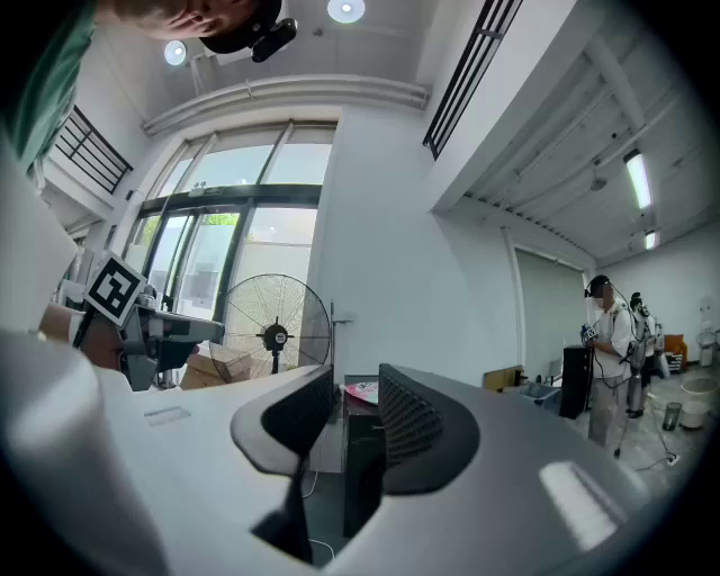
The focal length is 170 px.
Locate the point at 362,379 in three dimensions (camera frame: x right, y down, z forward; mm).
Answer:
(29, 570, 911)

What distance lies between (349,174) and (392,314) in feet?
4.96

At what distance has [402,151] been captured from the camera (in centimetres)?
185.8

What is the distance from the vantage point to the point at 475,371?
52.27 inches

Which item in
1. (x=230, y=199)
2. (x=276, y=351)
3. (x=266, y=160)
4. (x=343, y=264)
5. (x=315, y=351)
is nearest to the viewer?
(x=276, y=351)

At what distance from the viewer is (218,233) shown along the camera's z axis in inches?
69.31

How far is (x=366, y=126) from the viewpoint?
193.9cm

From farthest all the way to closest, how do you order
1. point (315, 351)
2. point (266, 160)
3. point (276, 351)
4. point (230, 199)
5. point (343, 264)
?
point (266, 160), point (230, 199), point (343, 264), point (315, 351), point (276, 351)

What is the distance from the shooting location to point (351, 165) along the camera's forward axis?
5.615 feet

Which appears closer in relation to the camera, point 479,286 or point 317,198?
point 479,286

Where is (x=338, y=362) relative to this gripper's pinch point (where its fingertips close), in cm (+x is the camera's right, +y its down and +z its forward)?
(-14.8, 58.4, 115.3)

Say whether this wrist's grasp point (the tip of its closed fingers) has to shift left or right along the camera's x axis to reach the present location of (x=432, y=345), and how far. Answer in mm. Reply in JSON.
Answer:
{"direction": "right", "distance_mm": 654}

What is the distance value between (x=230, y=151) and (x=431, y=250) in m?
3.52

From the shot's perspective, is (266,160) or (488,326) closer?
(488,326)

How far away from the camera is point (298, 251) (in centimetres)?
174.7

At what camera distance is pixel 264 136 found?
2.16 meters

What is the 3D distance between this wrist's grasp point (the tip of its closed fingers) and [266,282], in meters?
1.09

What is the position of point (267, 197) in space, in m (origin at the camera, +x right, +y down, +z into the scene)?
(-1.093, -1.021, 1.795)

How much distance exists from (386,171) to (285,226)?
131.7cm

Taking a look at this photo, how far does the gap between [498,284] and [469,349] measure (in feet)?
2.68

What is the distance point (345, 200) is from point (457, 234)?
3.998ft

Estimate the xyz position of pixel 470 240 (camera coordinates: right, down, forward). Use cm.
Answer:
(124.1, -45.8, 164.4)

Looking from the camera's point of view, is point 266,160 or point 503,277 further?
point 266,160

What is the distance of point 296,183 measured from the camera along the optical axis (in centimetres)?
185.1

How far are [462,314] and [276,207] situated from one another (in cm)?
235.2

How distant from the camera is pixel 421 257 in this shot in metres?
1.53

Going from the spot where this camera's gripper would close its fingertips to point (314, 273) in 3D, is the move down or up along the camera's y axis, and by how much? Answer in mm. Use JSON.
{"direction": "up", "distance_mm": 120}
